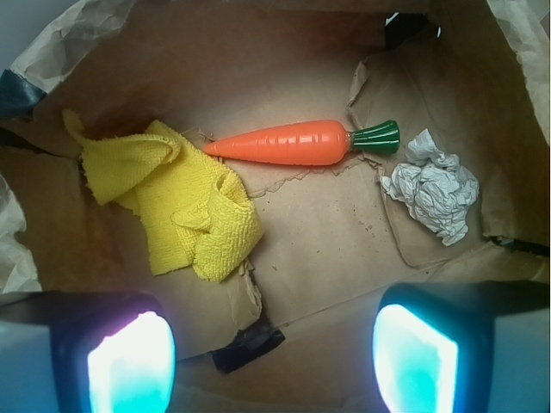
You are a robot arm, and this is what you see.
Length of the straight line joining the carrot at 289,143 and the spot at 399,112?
Around 8.0 cm
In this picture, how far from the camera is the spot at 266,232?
Around 19.7 cm
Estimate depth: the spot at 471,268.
Around 16.4 cm
